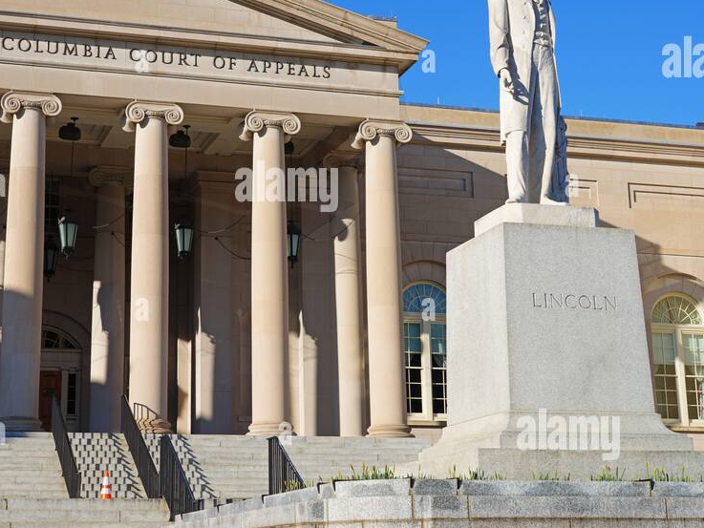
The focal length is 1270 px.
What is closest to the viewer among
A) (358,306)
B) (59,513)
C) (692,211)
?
(59,513)

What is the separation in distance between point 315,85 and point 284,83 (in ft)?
2.53

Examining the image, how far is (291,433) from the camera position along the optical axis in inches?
1094

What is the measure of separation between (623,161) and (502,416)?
2877 centimetres

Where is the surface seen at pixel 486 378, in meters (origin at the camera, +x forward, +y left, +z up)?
(11.53, -1.21, -1.03)

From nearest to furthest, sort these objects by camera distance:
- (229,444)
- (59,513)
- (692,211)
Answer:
(59,513) → (229,444) → (692,211)

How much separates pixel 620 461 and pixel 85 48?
20.8 meters

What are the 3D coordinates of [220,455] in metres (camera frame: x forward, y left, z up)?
(25.68, 2.67, -3.89)

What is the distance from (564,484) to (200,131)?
23.5m

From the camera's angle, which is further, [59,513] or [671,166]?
[671,166]

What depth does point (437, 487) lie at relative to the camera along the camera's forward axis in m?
8.99

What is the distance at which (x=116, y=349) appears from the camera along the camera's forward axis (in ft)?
105

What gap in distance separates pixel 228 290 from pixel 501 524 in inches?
1023

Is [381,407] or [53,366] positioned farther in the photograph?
[53,366]

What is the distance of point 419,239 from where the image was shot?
35.8 m

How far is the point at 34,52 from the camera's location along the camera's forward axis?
92.9 feet

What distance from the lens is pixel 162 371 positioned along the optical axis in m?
27.6

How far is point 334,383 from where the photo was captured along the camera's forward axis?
32.8 m

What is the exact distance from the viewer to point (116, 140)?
1267 inches

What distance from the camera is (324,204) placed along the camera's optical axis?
107 ft

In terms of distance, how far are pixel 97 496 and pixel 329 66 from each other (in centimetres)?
1263

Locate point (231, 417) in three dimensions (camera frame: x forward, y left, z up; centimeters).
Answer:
(3359, 319, -407)

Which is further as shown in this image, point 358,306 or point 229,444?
point 358,306
